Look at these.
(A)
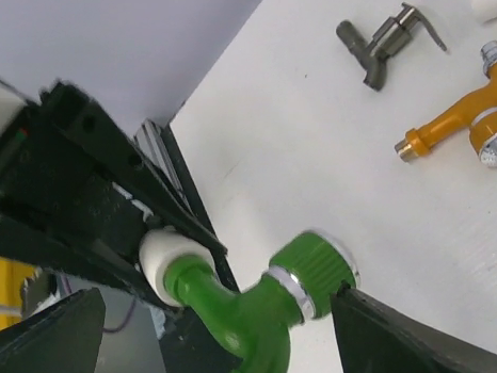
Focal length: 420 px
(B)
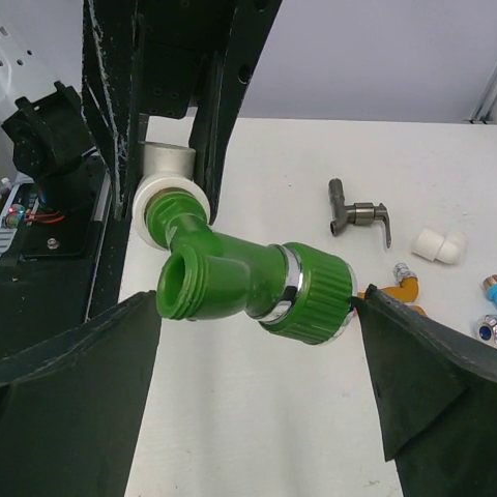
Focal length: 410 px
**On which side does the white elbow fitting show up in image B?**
Right

